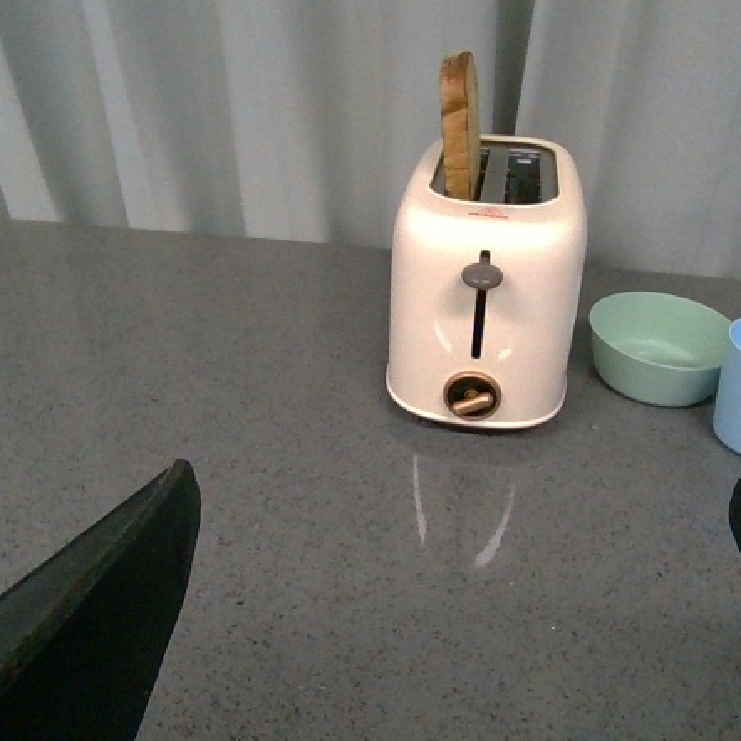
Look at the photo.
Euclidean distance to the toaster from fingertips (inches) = 11.8
